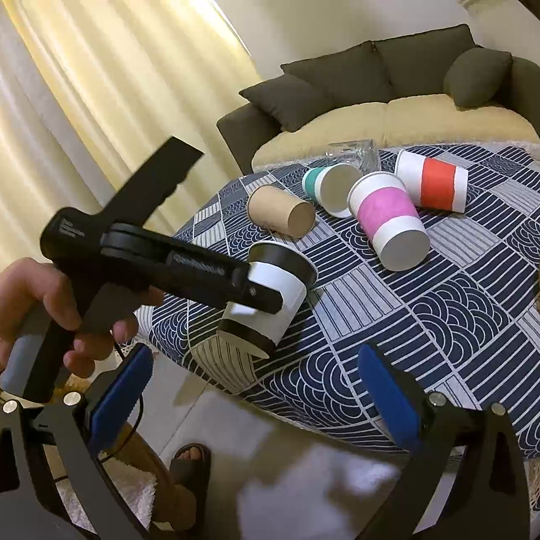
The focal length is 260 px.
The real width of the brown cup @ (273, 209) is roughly 0.057 m.
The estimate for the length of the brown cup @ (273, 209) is 0.104 m.
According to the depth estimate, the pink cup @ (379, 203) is 0.221 m from the camera.
